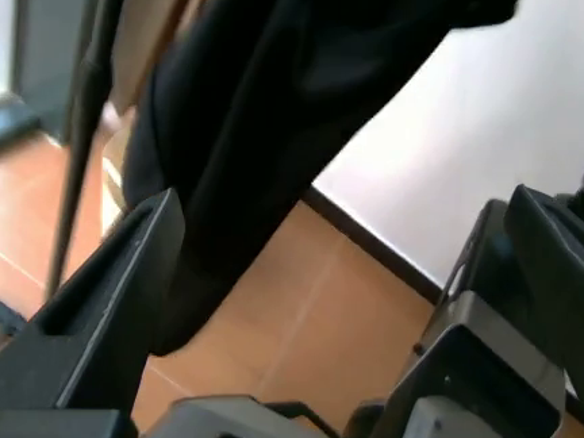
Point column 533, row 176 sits 124.1 centimeters from the camera.
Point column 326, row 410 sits 126.0 centimeters from the camera.
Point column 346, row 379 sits 135.3 centimeters from the camera.
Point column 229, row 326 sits 127.9 centimeters from the camera.
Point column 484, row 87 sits 115.9 centimeters from the camera.
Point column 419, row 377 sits 39.6 centimeters from the camera.
